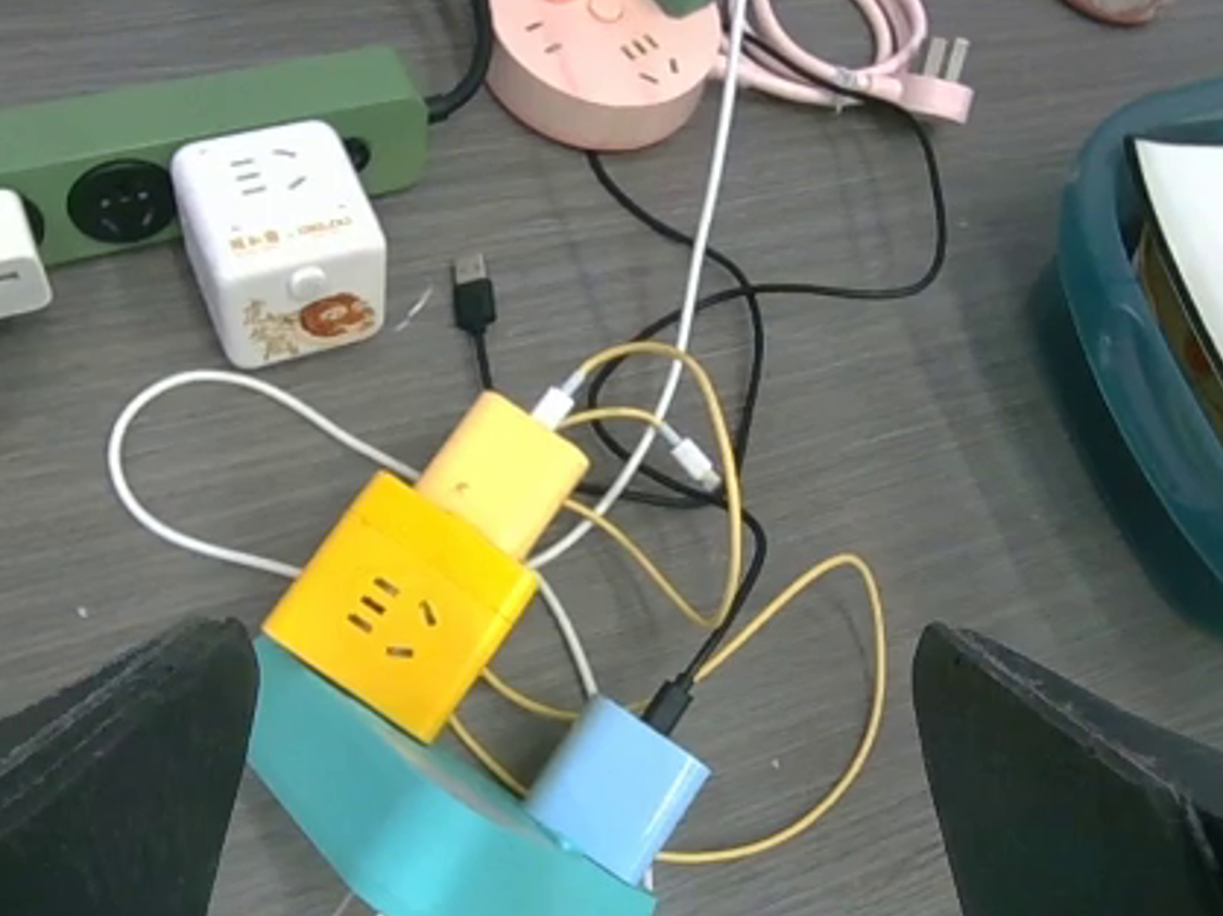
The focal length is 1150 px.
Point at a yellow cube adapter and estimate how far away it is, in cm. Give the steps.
Position in the image: (396, 604)
Edges: (319, 546), (488, 662)
Size in pixels = sqrt((488 - 319)^2 + (662 - 546)^2) = 205 px
Physical size ≈ 5.9 cm
Distance = focal length * physical size / size in pixels = 1150 * 5.9 / 205 = 33.1 cm
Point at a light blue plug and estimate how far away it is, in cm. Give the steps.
Position in the image: (612, 791)
Edges: (560, 753), (674, 830)
Size in pixels = sqrt((674 - 560)^2 + (830 - 753)^2) = 138 px
Physical size ≈ 4.1 cm
Distance = focal length * physical size / size in pixels = 1150 * 4.1 / 138 = 34.2 cm
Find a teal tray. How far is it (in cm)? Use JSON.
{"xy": [1133, 384], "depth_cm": 41.7}
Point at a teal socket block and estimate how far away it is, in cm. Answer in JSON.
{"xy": [416, 829], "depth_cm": 26.0}
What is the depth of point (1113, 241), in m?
0.427
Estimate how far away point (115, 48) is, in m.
0.442
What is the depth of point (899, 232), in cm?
51.2
